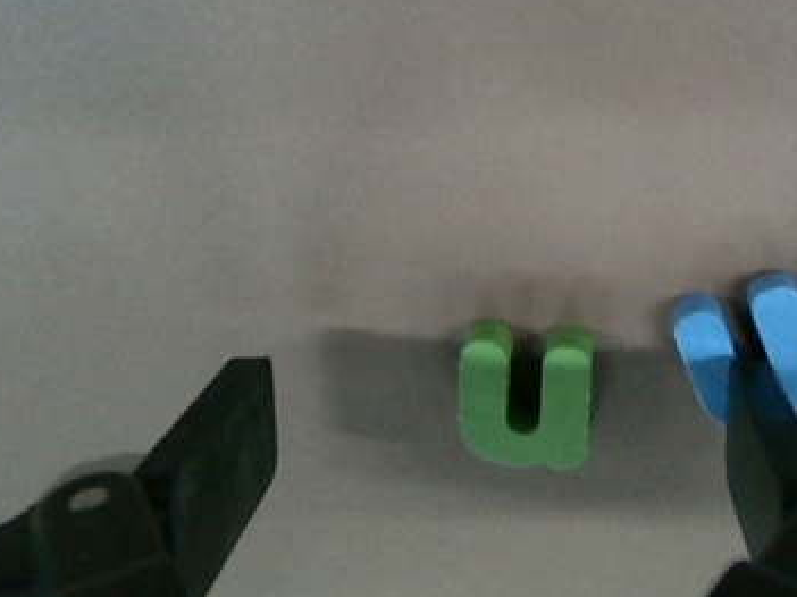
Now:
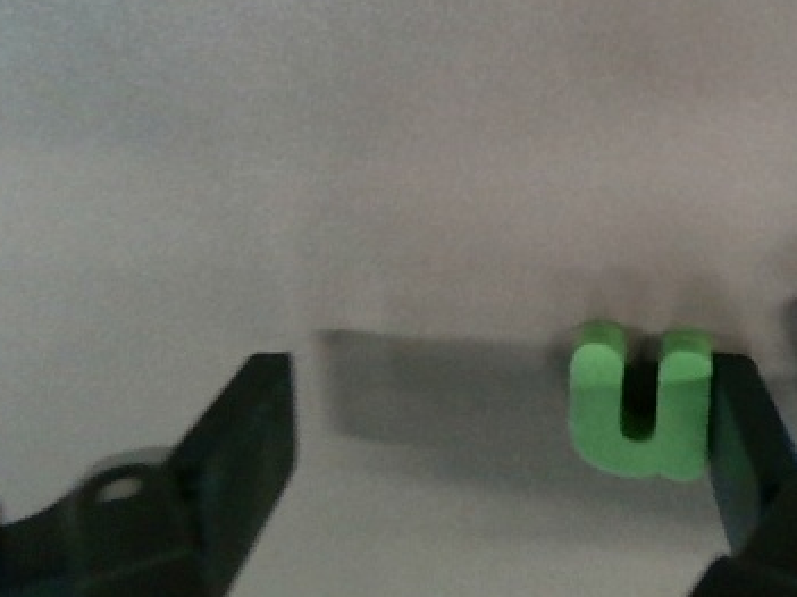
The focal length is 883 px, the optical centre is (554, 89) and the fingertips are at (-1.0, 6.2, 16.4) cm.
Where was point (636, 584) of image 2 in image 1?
[512, 566]
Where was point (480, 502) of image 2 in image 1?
[367, 488]
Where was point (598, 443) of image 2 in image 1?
[485, 435]
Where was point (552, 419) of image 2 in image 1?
[437, 411]
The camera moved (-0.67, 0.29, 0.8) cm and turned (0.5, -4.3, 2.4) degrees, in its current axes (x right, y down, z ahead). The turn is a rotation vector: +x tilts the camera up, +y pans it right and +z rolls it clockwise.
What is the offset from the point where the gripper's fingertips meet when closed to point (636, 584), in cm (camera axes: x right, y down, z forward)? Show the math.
Same point in image 1: (512, 566)
Lens distortion: small
With the camera's turn undone = (512, 566) rotated by (-0.5, 4.3, -2.4) degrees = (599, 576)
Disparity in x = 599 − 636 = -37 px
Pixels from centre = 599 − 554 = 45 px
Depth = (focal length × move right − pixels from centre × move ahead) / disparity = (883 × (-0.67) − 45 × 0.8) / (-37) = (-591.61 − 36) / (-37) = -627.61 / (-37) = 17.0 cm
Right of the camera = (x − centre x) × depth / focal length = (636 − 554) × 17.0 / 883 = 1.6 cm
Down from the camera = (y − centre y) × depth / focal length = (584 − 89) × 17.0 / 883 = 9.5 cm
Offset = (right, down, depth) − fingertips = (1.6, 9.5, 17.0) − (-1.0, 6.2, 16.4) = (2.6, 3.3, 0.6) cm
Between the fingers? no
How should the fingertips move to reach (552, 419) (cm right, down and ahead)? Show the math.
Same point in image 1: (437, 411)
Lens distortion: small
With the camera's turn undone = (437, 411) rotated by (-0.5, 4.3, -2.4) degrees = (517, 421)
Disparity in x = 517 − 552 = -35 px
Pixels from centre = 517 − 554 = -37 px
Depth = (focal length × move right − pixels from centre × move ahead) / disparity = (883 × (-0.67) − (-37) × 0.8) / (-35) = (-591.61 − (-29.6)) / (-35) = -562.01 / (-35) = 16.1 cm
Right of the camera = (x − centre x) × depth / focal length = (552 − 554) × 16.1 / 883 = 0.0 cm
Down from the camera = (y − centre y) × depth / focal length = (419 − 89) × 16.1 / 883 = 6.0 cm
Offset = (right, down, depth) − fingertips = (0.0, 6.0, 16.1) − (-1.0, 6.2, 16.4) = (1.0, -0.2, -0.3) cm
Between the fingers? yes
